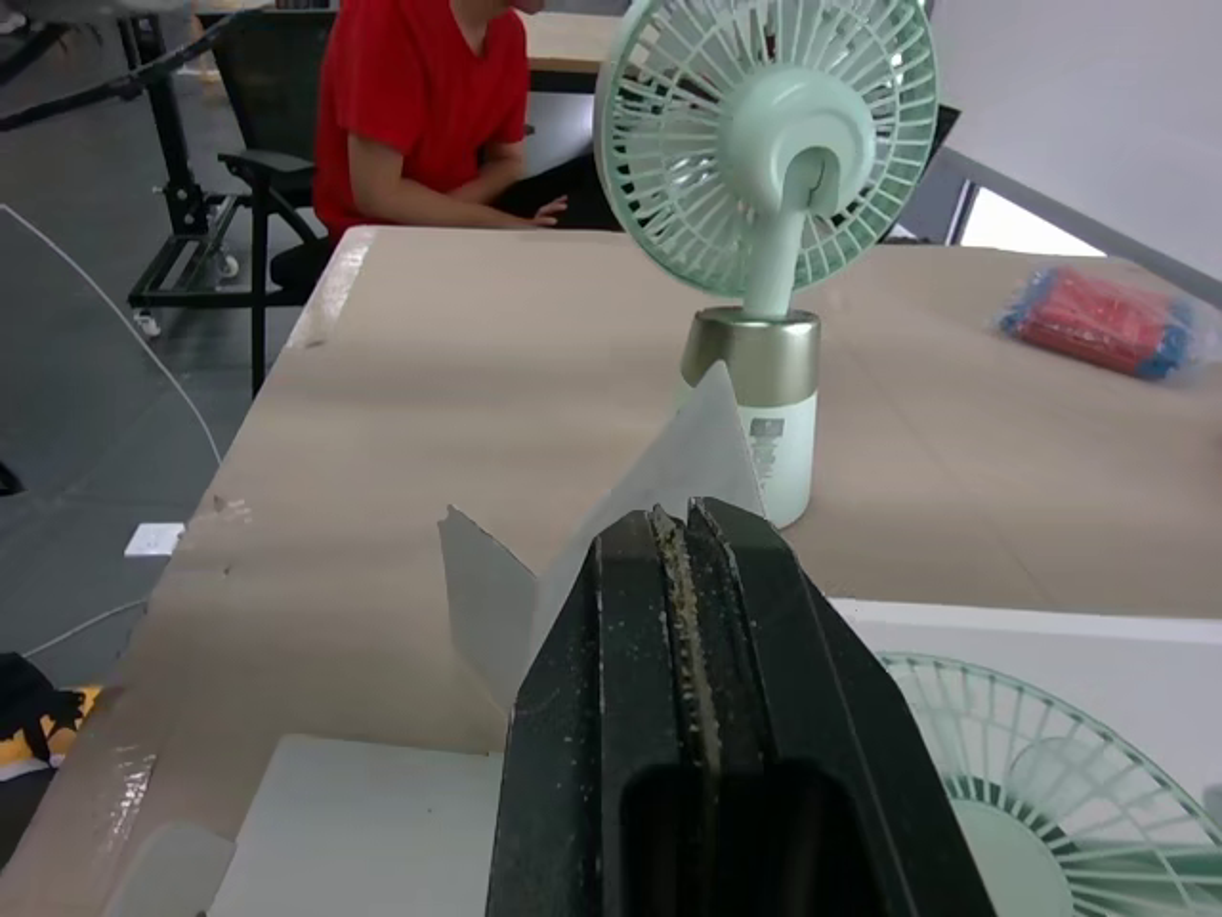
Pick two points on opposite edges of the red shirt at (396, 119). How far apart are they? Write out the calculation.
Physical size ~ 33.4 cm
Edges: (318, 116), (524, 124)
Size in pixels = sqrt((524 - 318)**2 + (124 - 116)**2) = 206 px
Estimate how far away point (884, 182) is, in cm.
31.5
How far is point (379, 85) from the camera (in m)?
1.007
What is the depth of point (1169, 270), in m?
0.787
